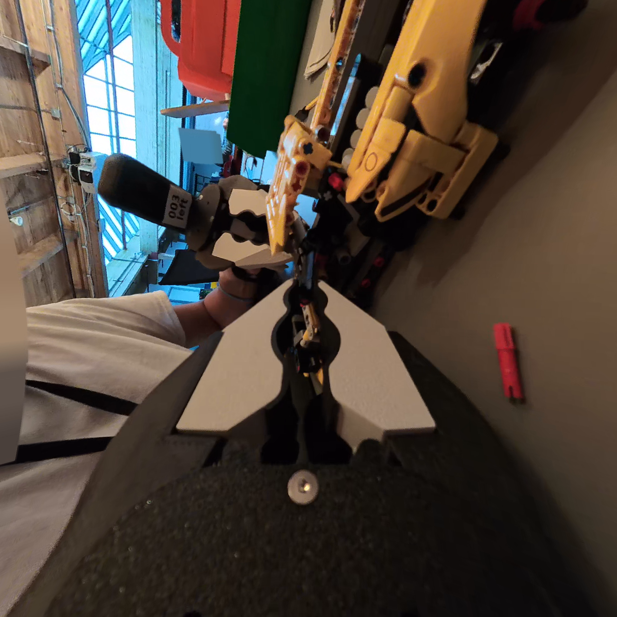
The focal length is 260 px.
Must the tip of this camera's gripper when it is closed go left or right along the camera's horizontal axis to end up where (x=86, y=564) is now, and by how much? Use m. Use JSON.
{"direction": "left", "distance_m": 0.034}

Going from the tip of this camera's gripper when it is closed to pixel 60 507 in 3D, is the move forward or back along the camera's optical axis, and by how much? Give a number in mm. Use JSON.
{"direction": "forward", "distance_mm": 72}

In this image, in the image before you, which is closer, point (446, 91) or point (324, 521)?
point (324, 521)

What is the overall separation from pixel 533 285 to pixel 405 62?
0.260 feet

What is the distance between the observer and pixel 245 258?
227mm

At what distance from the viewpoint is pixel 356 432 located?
6.8cm

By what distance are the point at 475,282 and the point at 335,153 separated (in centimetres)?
8.8

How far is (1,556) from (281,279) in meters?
0.357

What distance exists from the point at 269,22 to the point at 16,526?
0.669 metres

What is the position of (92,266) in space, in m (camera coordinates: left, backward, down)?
(3.964, -4.748, -0.775)

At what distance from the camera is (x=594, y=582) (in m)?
0.063

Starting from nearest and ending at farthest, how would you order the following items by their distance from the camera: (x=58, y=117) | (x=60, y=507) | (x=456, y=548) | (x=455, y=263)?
(x=456, y=548), (x=455, y=263), (x=60, y=507), (x=58, y=117)

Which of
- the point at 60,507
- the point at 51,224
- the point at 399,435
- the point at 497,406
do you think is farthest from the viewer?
the point at 51,224

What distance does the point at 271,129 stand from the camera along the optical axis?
48.3cm

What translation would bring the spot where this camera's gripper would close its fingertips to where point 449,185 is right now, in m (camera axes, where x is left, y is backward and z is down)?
(-0.055, 0.053, -0.032)

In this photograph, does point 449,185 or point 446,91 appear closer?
point 446,91

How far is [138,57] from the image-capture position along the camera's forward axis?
4.858m

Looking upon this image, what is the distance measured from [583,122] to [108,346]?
18.38 inches

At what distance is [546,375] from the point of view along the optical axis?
0.252 feet

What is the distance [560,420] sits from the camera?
0.239 feet

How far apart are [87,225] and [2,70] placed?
6.366ft

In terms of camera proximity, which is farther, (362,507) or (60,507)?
(60,507)

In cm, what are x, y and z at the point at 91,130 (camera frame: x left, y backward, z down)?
(405.5, -484.3, -333.4)

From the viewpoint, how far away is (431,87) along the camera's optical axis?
0.078m

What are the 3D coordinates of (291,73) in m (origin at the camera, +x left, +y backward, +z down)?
(0.029, -0.446, -0.405)

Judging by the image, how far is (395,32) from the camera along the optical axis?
0.112 meters

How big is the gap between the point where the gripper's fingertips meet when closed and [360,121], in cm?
8.1
